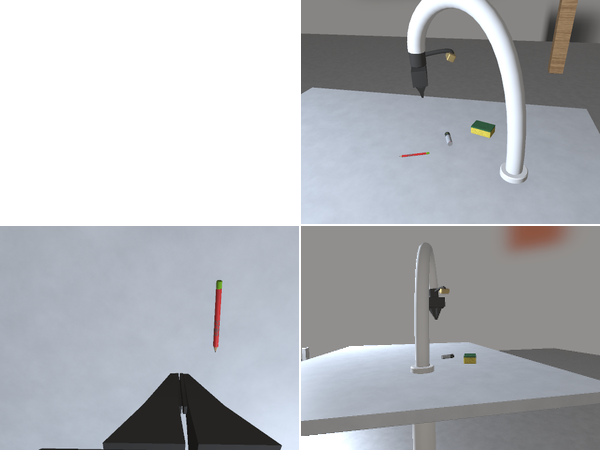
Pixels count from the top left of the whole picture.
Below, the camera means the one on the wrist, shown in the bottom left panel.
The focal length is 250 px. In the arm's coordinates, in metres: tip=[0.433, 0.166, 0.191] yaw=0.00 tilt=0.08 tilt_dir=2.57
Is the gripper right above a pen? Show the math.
Pen: at (217, 313)
Going straight down, the gripper lands at: (179, 285)
Offset right in the picture ≈ 0.055 m
Offset up in the picture ≈ -0.036 m
Picture right, in the arm's axes = (cos(yaw), sin(yaw)) = (cos(0.00), sin(0.00)) = (1.000, 0.000)
Picture up, in the arm's axes = (-sin(yaw), cos(yaw)) = (0.000, 1.000)
Move = offset right * picture right + offset up * picture up = 0.055 * (1.000, 0.000) + (-0.036) * (0.000, 1.000) = (0.055, -0.036) m
Target = tip + move = (0.433, 0.166) + (0.055, -0.036) = (0.488, 0.130) m
Distance to move = sqrt(0.055^2 + (-0.036)^2) = 0.066 m
Lined up (within 0.02 m)? 0.066 >= 0.02, so no
